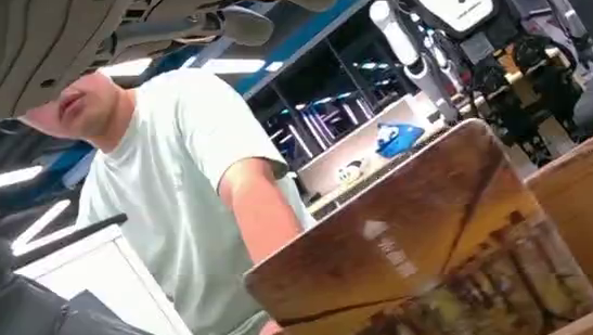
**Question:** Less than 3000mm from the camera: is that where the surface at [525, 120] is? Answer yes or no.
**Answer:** yes

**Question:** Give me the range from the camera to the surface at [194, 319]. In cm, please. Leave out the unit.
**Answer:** 87.1

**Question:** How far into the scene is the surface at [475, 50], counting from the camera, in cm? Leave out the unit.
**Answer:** 180.7

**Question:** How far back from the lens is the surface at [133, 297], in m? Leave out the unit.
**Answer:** 0.621

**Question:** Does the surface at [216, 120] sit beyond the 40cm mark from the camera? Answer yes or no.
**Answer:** yes

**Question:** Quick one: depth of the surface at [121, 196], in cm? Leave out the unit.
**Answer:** 89.5

